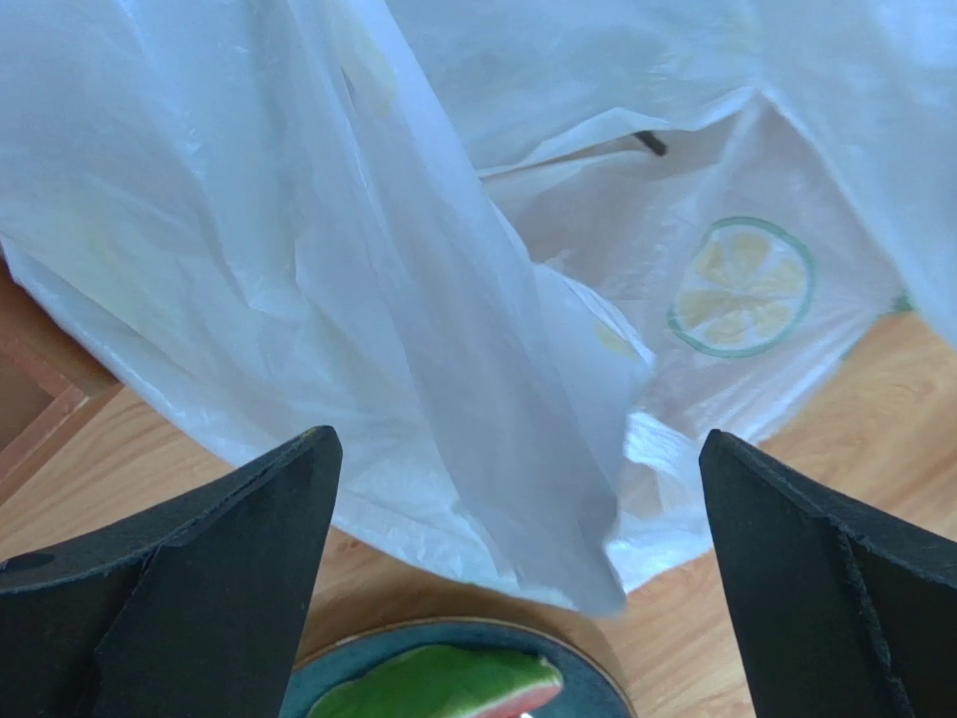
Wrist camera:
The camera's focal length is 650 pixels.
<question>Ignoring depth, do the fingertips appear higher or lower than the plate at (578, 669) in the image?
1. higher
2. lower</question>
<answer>1</answer>
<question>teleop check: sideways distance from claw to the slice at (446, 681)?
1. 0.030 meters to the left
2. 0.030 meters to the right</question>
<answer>1</answer>
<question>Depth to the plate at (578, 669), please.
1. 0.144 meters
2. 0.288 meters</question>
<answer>2</answer>
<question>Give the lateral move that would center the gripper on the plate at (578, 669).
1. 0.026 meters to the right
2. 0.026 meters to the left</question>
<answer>1</answer>
